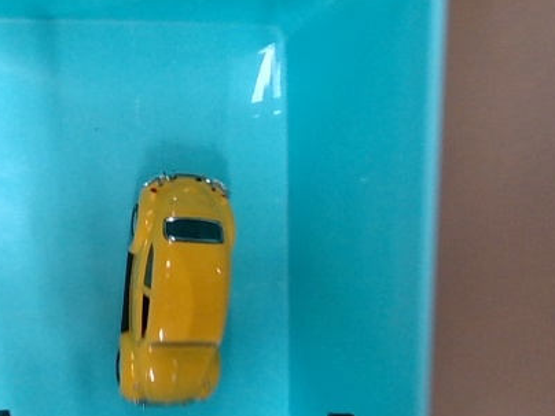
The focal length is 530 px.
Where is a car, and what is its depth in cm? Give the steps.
Pixel: (173, 306)
Edge pixels: (166, 404), (188, 174)
Size in pixels = √((188 − 166)² + (404 − 174)²) = 231 px
Actual size ≈ 10.3 cm
Distance = focal length × actual size ÷ size in pixels = 530 × 10.3 ÷ 231 = 23.6 cm
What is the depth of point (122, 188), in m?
0.249
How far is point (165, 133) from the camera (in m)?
0.249
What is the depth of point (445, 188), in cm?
30.0
